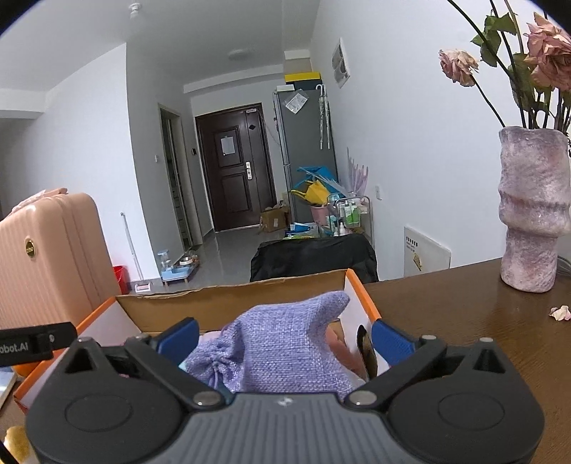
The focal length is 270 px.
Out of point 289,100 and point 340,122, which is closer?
point 340,122

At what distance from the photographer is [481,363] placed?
0.069 m

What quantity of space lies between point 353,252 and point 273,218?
3.136 m

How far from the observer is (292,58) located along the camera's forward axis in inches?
109.26

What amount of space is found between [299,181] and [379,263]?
135.5cm

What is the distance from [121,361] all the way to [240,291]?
24.0 cm

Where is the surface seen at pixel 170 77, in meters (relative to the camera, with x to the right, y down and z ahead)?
(-1.712, -2.659, 2.970)

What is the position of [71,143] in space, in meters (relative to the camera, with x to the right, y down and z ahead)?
(-2.378, -1.259, 1.996)

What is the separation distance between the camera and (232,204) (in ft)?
14.889

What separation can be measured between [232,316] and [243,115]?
4520 millimetres

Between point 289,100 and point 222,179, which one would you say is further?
point 222,179

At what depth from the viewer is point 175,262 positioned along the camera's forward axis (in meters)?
2.962

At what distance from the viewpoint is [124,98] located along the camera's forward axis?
192.0cm

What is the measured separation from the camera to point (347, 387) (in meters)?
0.133

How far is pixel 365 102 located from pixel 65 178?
3.083 metres

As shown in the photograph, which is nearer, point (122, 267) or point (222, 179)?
point (122, 267)

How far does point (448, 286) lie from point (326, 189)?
6.963 ft

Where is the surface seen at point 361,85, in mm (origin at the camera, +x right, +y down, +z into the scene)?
(484, -1111, 1403)

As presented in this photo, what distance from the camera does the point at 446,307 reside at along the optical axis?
307 millimetres

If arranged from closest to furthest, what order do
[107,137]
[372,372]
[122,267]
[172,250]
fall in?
[372,372]
[107,137]
[122,267]
[172,250]

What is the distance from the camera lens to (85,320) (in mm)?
254

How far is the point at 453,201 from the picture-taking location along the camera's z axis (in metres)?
0.800

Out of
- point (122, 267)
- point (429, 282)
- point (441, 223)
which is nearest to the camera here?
point (429, 282)
